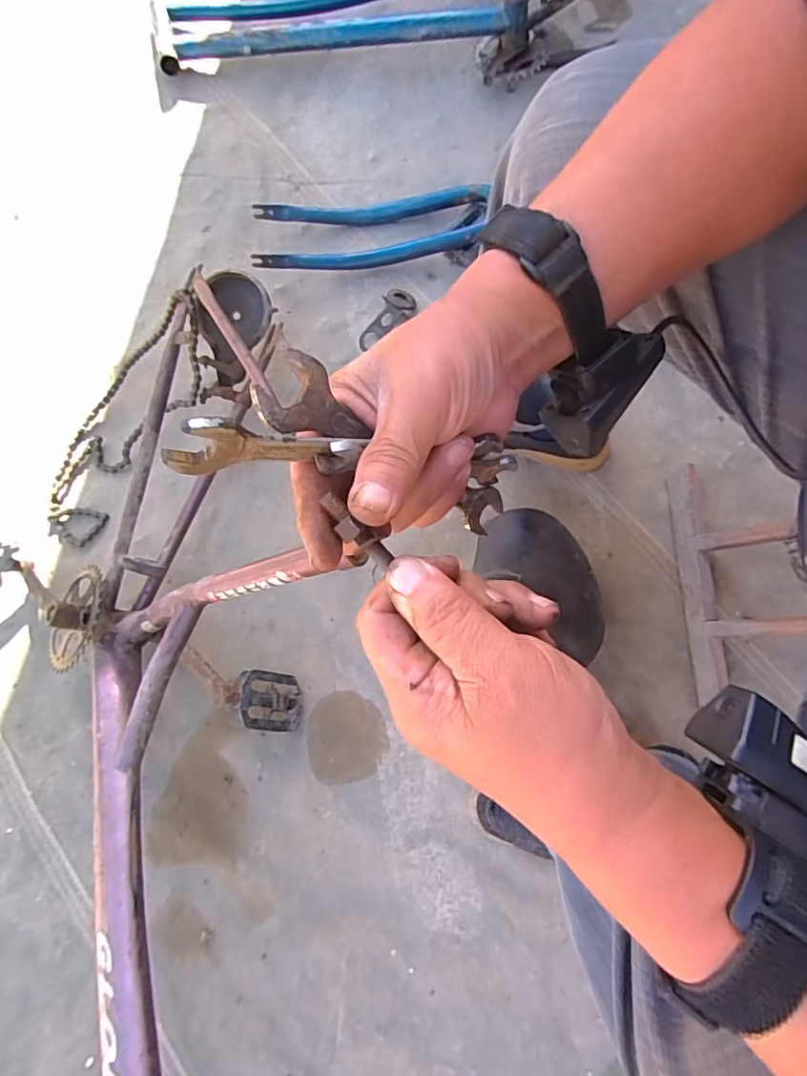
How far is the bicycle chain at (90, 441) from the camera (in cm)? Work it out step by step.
Opposite edges: (196, 330), (50, 531)
True span ≈ 34.6 cm
Span in the image = √((196 − 50)² + (531 − 330)²) = 248 px
Focal length ≈ 540 px
Depth = focal length × true span / span in the image = 540 × 34.6 / 248 = 75.3 cm
